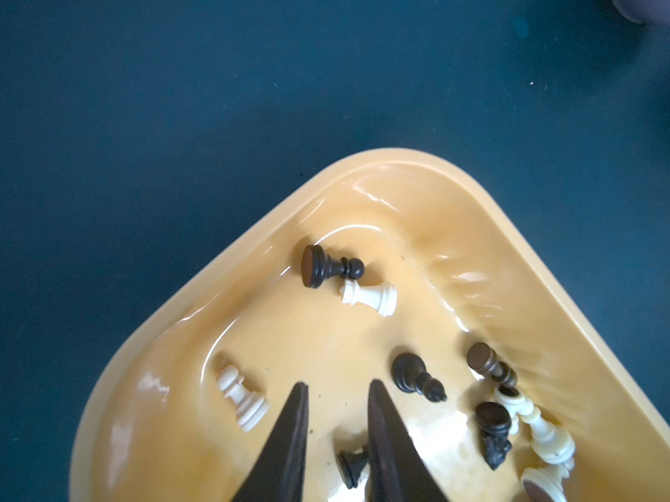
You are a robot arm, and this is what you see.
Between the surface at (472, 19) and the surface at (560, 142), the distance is 9.8 centimeters.
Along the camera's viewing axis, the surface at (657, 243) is 19.9 centimeters out.
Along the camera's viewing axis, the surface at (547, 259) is 18.2 centimeters out.
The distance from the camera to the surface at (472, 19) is 18.4 centimeters.
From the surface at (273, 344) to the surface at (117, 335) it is 7.4 centimeters.
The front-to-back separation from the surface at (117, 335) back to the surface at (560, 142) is 5.3 centimeters.
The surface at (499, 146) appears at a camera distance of 18.1 centimeters.
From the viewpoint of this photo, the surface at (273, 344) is 14.4 centimeters away.
